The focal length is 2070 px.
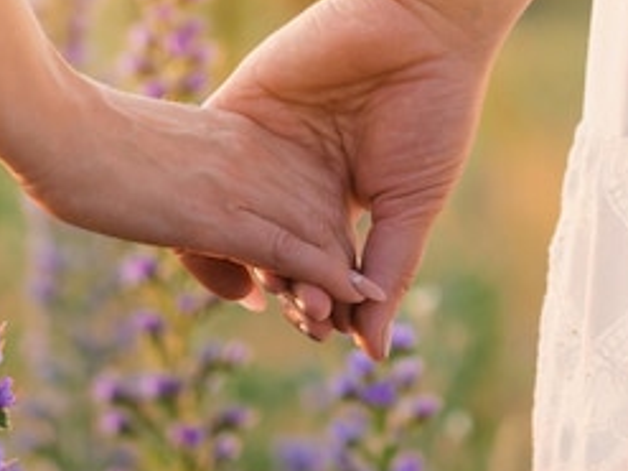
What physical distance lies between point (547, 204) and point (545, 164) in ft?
2.48

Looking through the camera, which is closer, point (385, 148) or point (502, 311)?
point (385, 148)

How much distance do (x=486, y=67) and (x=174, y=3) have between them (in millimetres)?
1015

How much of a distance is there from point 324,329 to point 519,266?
3338mm

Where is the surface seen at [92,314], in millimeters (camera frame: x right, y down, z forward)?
(-342, 121, 3216)

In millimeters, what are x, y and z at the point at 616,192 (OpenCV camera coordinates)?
(220, -31, 1502)

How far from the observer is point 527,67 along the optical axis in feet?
29.3

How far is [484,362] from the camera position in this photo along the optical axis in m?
4.07

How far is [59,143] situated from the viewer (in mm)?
1500

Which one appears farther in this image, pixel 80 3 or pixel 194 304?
pixel 80 3

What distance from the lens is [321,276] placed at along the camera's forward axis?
1.60 meters

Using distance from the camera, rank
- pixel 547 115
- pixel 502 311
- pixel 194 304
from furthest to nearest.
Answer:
pixel 547 115 > pixel 502 311 > pixel 194 304

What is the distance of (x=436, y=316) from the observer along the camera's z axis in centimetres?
370

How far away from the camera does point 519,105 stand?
669 cm

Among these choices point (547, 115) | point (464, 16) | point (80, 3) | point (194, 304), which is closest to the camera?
point (464, 16)

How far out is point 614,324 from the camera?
1.50 meters

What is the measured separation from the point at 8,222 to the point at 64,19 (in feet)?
3.45

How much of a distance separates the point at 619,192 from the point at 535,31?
11266mm

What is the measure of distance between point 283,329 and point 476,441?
1.30 m

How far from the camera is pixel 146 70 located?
2483mm

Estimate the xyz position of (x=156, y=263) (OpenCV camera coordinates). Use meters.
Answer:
(-0.19, 0.03, 2.46)

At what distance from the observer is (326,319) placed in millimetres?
1623
